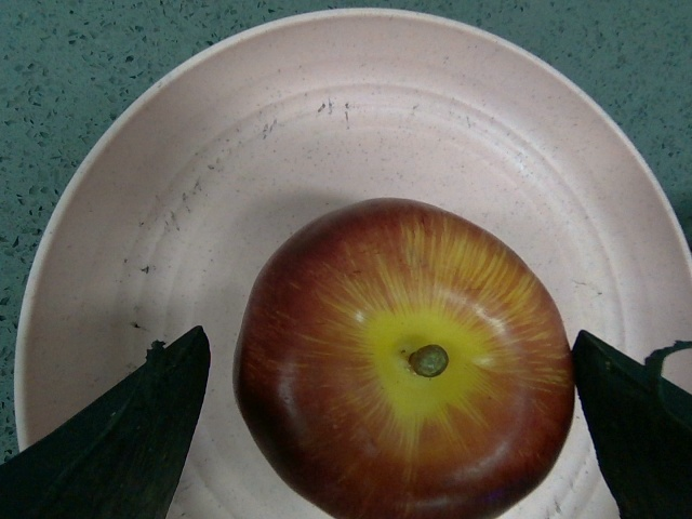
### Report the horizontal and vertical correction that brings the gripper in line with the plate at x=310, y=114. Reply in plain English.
That's 2.2 centimeters to the left and 3.7 centimeters up.

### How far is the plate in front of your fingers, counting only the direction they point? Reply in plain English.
Around 8.1 centimeters to go.

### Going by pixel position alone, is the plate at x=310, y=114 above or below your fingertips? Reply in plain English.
The plate at x=310, y=114 appears above the fingertips in the 2D image.

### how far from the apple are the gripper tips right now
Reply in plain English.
The gap is 2.1 centimeters.

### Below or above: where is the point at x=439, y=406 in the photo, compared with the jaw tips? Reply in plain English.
In the photo, the point at x=439, y=406 is below the jaw tips.

